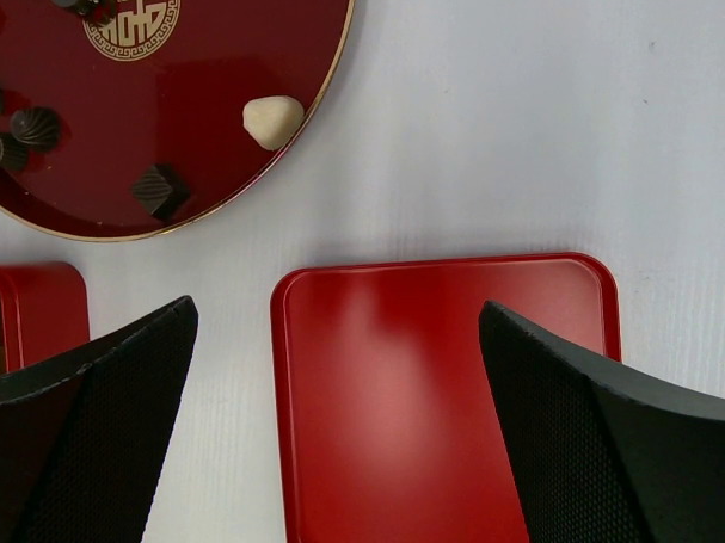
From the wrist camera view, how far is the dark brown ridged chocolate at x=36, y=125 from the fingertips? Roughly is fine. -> 26 centimeters
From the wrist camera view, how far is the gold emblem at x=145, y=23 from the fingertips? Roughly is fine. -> 25 centimeters
